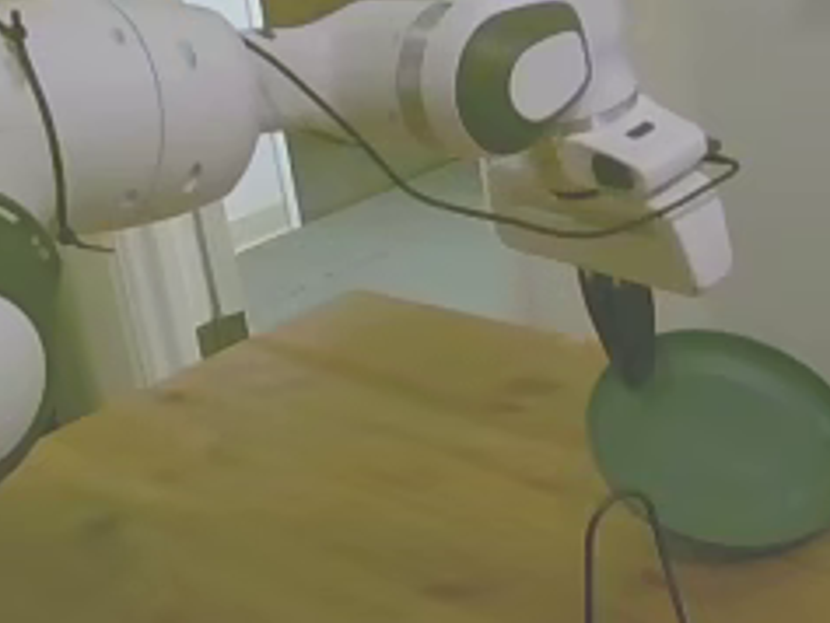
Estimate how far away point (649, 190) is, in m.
0.846
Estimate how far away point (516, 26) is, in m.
0.785
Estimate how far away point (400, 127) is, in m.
0.818
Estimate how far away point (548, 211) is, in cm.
95.7
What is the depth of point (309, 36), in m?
0.830
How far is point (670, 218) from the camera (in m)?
0.854
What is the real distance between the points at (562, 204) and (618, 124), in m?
0.095
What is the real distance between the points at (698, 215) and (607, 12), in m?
0.138
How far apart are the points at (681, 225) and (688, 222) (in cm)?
0.6
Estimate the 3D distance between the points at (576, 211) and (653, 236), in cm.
7.3
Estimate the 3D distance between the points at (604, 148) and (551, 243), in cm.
13.0
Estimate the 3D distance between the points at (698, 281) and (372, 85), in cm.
23.8
